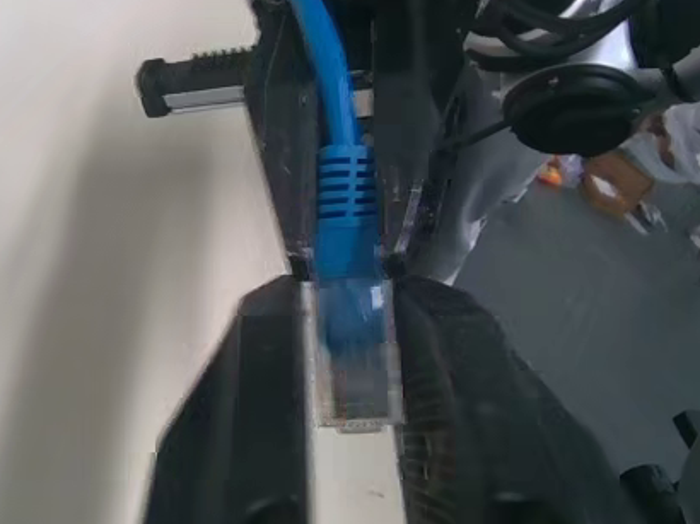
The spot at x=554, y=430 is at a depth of 7cm.
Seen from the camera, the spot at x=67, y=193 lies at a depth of 28cm.
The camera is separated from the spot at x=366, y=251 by 10cm.
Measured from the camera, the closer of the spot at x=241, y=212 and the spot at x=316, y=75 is the spot at x=316, y=75.
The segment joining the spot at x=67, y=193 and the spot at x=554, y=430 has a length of 26cm.
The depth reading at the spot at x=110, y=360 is 23cm.
